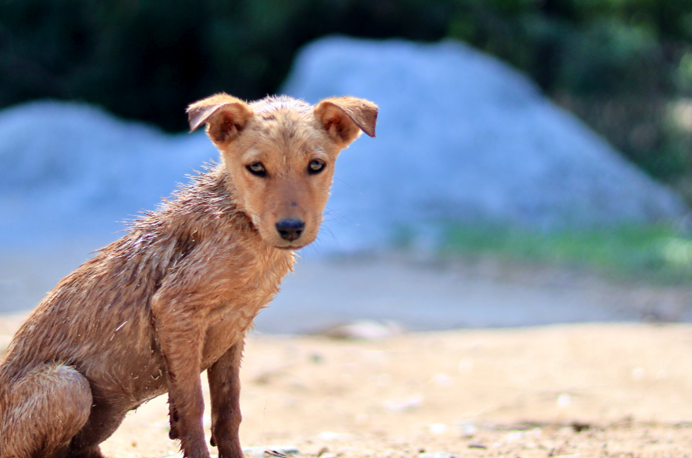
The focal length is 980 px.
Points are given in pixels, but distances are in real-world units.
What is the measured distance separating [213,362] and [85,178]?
431 inches

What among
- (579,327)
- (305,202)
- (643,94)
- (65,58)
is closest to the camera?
(305,202)

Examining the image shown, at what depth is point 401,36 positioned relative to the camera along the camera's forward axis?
16943mm

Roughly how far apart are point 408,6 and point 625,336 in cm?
1046

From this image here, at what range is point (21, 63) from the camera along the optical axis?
18.8 meters

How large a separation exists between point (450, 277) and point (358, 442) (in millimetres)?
5315

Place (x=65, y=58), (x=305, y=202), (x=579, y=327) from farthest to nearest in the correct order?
(x=65, y=58), (x=579, y=327), (x=305, y=202)

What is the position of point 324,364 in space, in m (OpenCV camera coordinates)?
(-0.14, 0.92, 6.60)

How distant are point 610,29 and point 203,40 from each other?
22.8 ft

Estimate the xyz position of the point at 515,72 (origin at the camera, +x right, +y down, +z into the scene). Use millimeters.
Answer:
(2723, -2516, 15924)

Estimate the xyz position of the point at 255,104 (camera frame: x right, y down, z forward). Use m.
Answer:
(-0.36, -0.49, 3.90)

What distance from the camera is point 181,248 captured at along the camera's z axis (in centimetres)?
383

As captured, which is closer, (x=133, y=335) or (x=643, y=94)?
(x=133, y=335)

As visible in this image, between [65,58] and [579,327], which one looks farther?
[65,58]

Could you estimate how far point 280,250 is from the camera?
375 centimetres

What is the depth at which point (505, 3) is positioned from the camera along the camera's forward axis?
16275mm

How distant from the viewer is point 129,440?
15.7 ft

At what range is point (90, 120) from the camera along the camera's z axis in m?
15.6

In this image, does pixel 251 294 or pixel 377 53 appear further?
pixel 377 53

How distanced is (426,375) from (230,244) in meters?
3.04

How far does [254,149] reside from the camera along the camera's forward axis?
3.58 meters

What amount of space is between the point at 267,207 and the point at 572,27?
14.2 metres

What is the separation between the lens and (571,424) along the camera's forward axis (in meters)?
5.24
